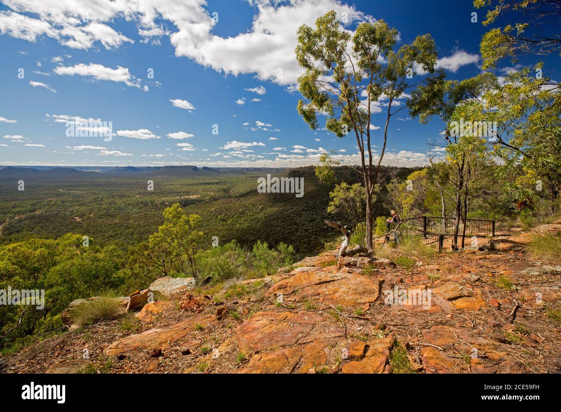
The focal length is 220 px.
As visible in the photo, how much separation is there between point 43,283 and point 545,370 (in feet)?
82.1

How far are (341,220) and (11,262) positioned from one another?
118 feet

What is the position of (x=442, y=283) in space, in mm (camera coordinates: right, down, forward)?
(3823, 1842, 5223)

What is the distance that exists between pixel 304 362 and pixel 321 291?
2.44 m

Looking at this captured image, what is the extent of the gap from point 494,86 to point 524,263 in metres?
6.26

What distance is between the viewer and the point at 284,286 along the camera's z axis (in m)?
6.11

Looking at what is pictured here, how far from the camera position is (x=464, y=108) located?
554cm

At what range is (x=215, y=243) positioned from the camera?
19.9m

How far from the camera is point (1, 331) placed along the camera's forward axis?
1243 cm

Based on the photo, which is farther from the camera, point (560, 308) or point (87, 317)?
point (87, 317)

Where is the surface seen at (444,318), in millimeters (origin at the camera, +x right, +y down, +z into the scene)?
(2939, 2025, 3963)

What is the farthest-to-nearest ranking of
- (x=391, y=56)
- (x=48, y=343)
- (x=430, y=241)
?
(x=430, y=241) > (x=391, y=56) > (x=48, y=343)

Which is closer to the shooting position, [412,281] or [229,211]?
[412,281]

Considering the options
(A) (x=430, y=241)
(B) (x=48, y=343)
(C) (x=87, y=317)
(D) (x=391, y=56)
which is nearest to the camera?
(B) (x=48, y=343)

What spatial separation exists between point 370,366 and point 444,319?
207 centimetres

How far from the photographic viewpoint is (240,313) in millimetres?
5199

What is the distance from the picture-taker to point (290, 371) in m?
2.97

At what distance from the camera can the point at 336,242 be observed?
19359 millimetres

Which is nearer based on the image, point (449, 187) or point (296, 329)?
point (296, 329)

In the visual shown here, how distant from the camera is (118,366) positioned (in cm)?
363

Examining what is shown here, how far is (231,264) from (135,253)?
585 inches

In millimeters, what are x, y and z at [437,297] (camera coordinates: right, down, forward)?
(3325, 1930, 4668)
